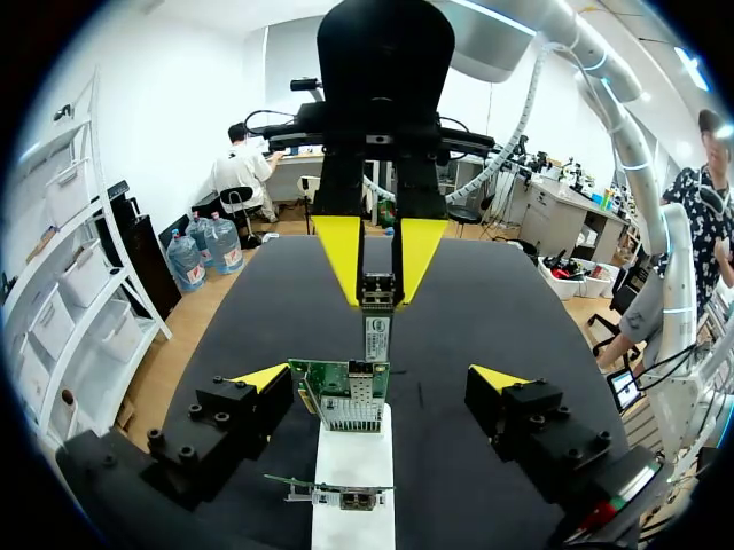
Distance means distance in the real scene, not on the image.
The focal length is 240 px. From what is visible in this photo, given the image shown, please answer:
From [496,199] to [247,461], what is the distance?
2.862 m

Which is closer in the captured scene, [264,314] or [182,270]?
[264,314]

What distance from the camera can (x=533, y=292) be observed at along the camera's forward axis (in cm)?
43.3

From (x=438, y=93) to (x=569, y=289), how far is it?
1982 millimetres

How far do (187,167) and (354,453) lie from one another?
2.615 meters

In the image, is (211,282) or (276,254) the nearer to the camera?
(276,254)

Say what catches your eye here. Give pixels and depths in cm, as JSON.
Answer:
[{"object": "network port", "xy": [361, 380], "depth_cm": 14.8}]

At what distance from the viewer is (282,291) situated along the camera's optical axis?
41.9 cm

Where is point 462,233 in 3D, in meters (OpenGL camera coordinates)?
(0.867, 0.482, -2.337)

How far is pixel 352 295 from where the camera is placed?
0.103 m

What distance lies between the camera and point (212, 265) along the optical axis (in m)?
1.690

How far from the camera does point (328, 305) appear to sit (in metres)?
0.398

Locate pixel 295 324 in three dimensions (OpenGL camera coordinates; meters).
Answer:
(-0.130, -0.070, -0.359)

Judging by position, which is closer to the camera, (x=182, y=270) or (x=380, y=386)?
(x=380, y=386)

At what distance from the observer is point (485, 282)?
456 mm

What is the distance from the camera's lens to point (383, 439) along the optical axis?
0.727 ft

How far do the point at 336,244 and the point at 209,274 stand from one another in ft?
6.871

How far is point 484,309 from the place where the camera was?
1.293 feet
